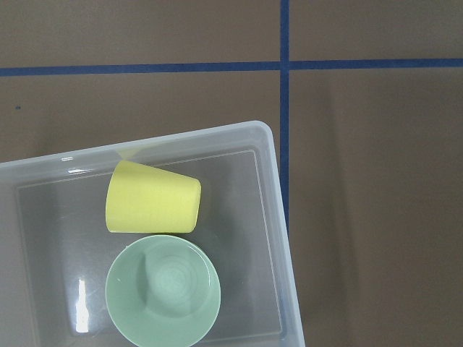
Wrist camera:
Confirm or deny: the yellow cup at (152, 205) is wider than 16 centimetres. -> No
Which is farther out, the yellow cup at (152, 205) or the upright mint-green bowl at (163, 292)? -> upright mint-green bowl
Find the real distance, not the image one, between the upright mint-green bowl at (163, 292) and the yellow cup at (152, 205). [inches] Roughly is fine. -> 5
